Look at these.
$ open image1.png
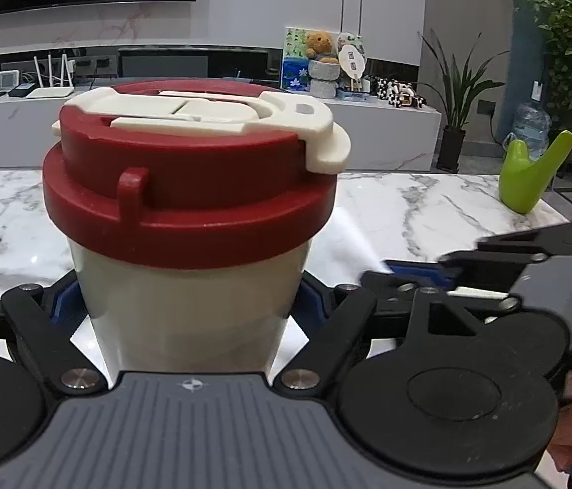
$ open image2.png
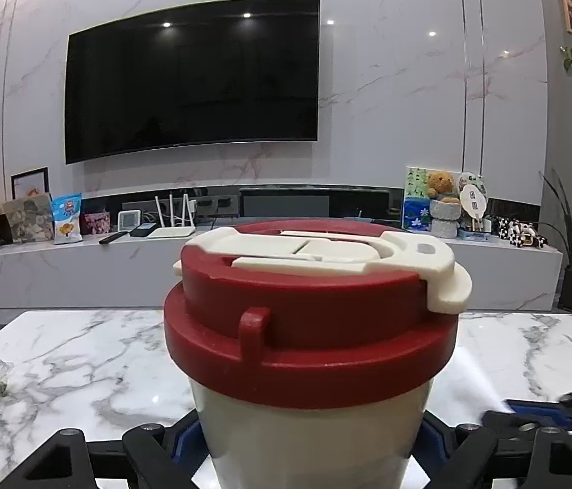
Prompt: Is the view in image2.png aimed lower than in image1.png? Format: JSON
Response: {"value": "no"}

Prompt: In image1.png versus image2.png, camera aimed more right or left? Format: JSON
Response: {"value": "right"}

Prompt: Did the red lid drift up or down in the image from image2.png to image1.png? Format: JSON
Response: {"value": "up"}

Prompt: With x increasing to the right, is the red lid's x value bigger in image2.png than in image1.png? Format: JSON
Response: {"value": "yes"}

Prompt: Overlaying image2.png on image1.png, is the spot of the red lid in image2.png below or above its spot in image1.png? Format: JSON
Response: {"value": "below"}

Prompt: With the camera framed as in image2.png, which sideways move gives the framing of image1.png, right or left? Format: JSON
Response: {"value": "right"}

